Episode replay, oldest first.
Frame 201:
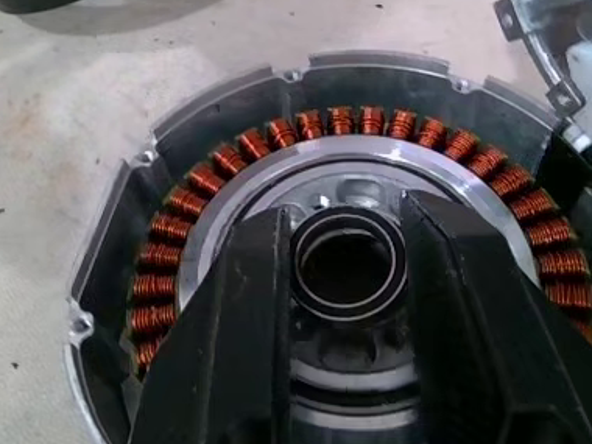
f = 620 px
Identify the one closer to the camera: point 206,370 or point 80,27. point 206,370
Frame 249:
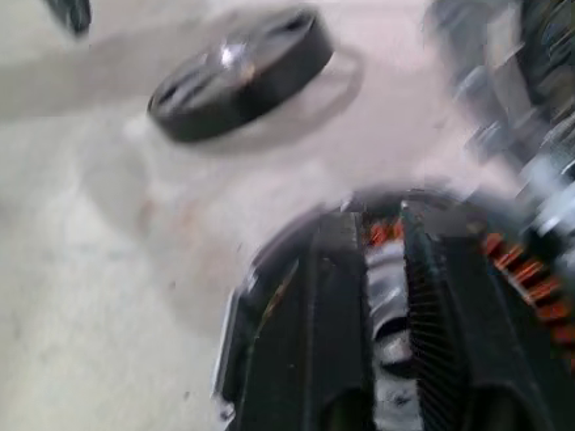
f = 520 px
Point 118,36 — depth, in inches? 12.7
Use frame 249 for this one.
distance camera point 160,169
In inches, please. 9.0
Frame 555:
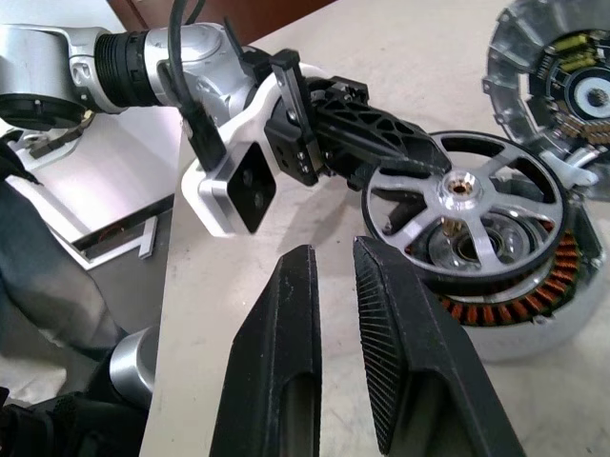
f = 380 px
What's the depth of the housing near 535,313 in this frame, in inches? 5.9
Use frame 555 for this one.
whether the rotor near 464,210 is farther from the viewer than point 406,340 yes
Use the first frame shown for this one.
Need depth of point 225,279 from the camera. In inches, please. 2.9
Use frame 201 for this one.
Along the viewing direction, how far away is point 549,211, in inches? 4.0
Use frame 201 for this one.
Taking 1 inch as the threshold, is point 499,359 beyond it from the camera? yes
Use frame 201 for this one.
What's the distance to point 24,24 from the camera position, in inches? 7.2
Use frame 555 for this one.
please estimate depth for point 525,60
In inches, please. 5.6
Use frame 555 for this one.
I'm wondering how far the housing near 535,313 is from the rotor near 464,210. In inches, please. 1.9
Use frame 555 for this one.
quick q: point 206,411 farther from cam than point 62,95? no
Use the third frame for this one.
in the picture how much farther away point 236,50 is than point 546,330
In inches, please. 3.5
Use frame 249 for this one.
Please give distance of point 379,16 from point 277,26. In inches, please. 2.3
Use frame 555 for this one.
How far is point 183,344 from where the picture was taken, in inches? 9.8
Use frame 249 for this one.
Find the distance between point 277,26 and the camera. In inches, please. 9.1
